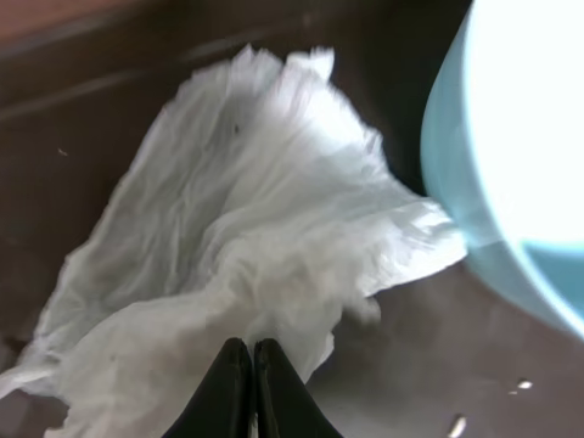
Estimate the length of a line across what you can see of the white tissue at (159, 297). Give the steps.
Real span ≈ 12.5 cm
Opposite edges: (40, 392), (372, 130)
Span in pixels = √((372 − 40)² + (392 − 130)²) = 423 px
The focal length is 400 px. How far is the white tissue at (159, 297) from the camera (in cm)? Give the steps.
Distance = focal length × real span ÷ span in pixels = 400 × 12.5 ÷ 423 = 11.8 cm
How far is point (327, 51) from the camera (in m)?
0.128
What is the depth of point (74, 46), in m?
0.126
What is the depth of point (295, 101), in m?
0.119
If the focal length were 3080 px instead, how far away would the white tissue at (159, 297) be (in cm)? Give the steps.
Distance = focal length × real span ÷ span in pixels = 3080 × 12.5 ÷ 423 = 91.0 cm
